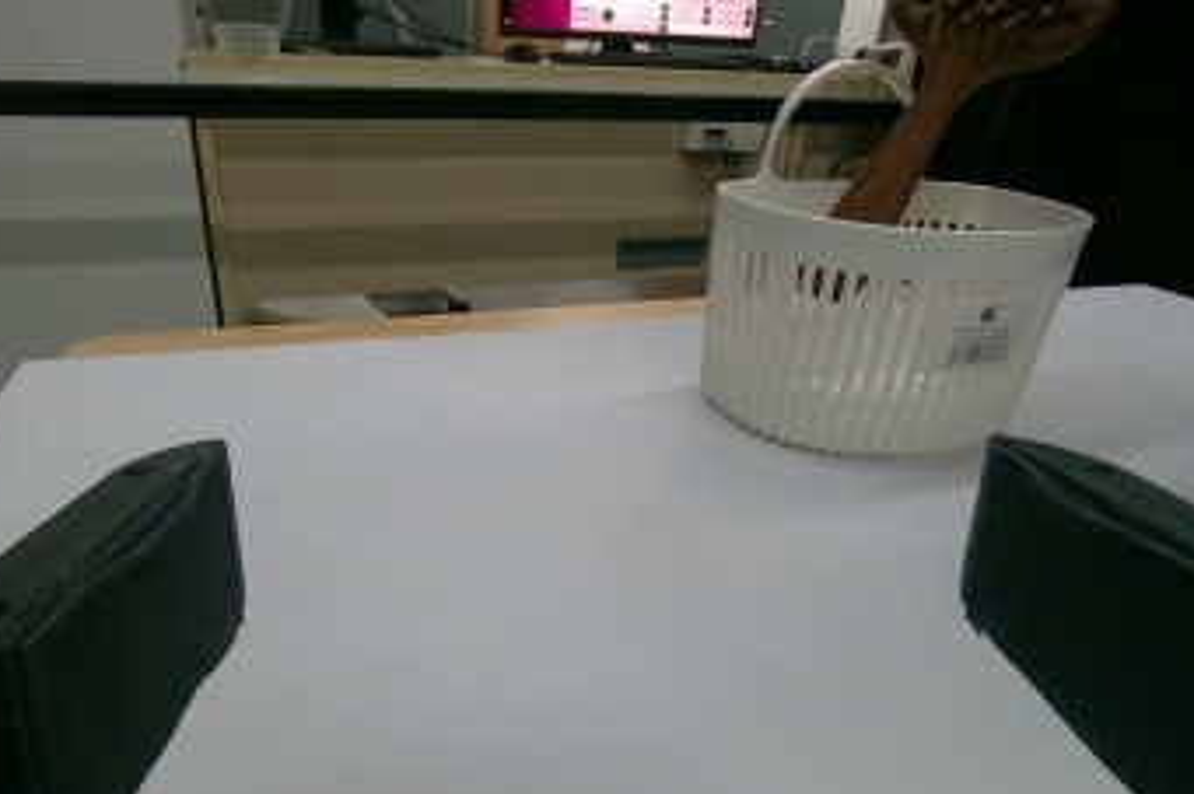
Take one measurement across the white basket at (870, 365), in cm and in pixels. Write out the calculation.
Real span: about 15.8 cm
Edge pixels: (726, 183), (1018, 395)
Span in pixels = sqrt((1018 - 726)^2 + (395 - 183)^2) = 361 px
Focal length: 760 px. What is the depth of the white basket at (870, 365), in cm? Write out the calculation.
Distance = focal length * real span / span in pixels = 760 * 15.8 / 361 = 33.3 cm
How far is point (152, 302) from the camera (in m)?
1.332
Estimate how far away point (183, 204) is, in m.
1.286
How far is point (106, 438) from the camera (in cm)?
32.2
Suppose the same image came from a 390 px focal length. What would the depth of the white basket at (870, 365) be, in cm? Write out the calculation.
Distance = focal length * real span / span in pixels = 390 * 15.8 / 361 = 17.1 cm
